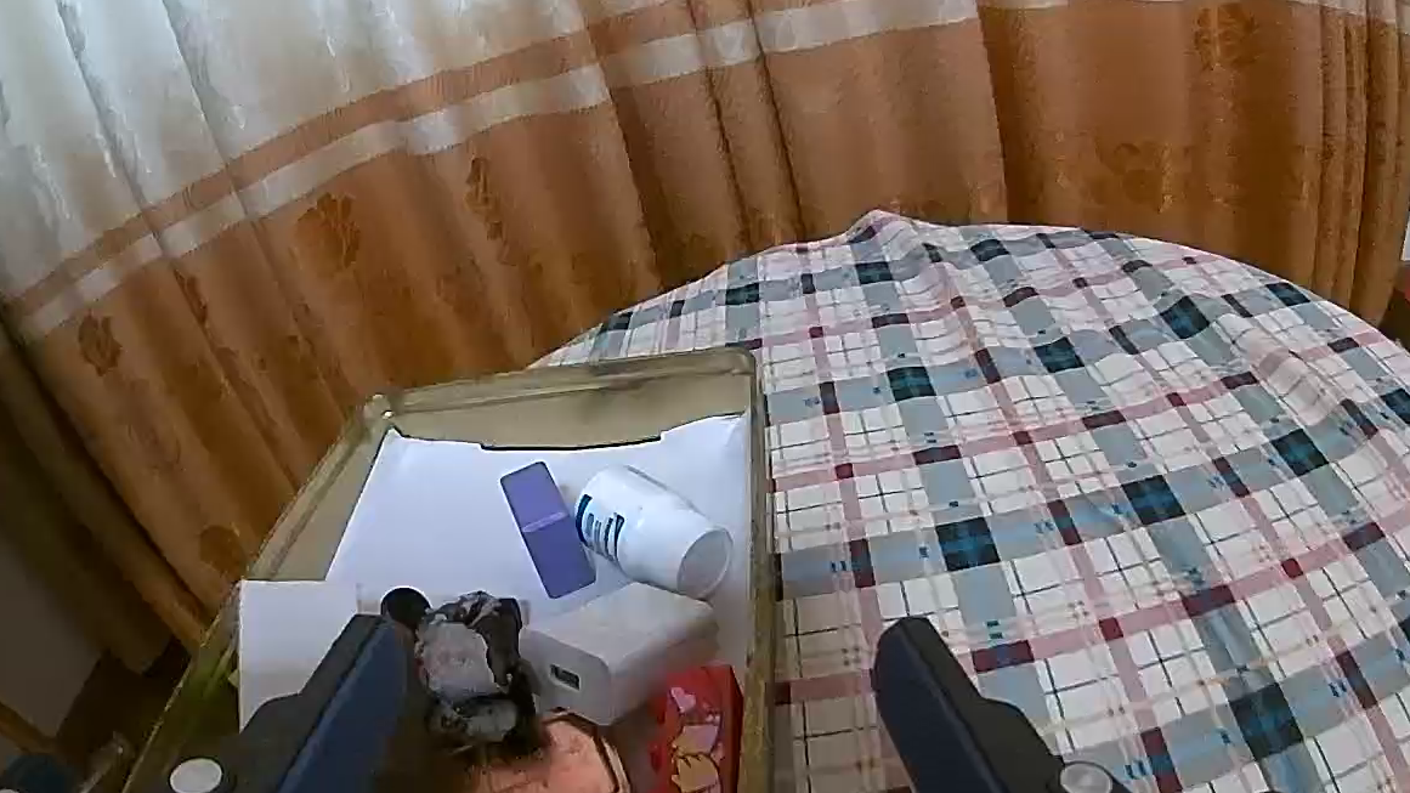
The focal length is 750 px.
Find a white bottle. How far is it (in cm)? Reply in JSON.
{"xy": [653, 532], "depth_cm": 25.4}
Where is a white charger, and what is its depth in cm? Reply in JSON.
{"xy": [617, 660], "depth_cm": 19.9}
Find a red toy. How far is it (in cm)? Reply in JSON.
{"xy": [696, 781], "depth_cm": 17.0}
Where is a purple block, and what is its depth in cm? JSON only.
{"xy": [547, 528], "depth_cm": 26.5}
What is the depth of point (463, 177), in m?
0.61
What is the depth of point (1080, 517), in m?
0.25
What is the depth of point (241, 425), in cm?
87.9
